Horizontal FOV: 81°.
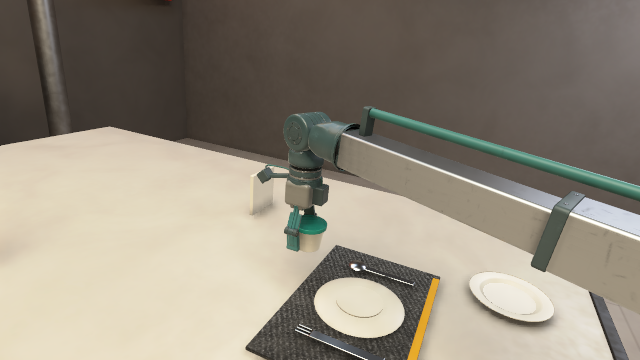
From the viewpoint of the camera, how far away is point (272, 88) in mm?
4012

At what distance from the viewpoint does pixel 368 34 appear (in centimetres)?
343.0

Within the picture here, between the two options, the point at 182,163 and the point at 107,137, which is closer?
the point at 182,163

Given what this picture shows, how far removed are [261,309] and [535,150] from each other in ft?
10.118

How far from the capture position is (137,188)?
4.200 feet

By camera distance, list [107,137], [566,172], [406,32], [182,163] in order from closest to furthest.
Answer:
1. [566,172]
2. [182,163]
3. [107,137]
4. [406,32]

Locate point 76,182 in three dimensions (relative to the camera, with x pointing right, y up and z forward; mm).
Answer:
(-836, -9, 1284)

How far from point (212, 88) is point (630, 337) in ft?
13.713

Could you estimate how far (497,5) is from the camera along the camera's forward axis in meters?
2.950

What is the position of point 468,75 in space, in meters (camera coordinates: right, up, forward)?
(1.262, 0.888, 3.178)

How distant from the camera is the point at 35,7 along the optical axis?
228.2 cm

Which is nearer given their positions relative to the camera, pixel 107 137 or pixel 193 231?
pixel 193 231

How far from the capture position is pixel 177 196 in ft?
4.090

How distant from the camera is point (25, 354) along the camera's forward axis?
61.7cm

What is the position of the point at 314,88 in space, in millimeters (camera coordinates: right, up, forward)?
(-56, 931, 3807)

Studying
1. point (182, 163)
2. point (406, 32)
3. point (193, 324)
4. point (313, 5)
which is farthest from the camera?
point (313, 5)

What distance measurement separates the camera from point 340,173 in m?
3.941

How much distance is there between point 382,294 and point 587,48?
9.765 feet

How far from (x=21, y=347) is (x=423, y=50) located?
10.864 ft

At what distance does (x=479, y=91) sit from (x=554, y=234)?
10.156 ft

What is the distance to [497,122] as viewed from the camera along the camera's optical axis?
318.6cm

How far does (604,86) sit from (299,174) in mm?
3113

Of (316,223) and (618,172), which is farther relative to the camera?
(618,172)
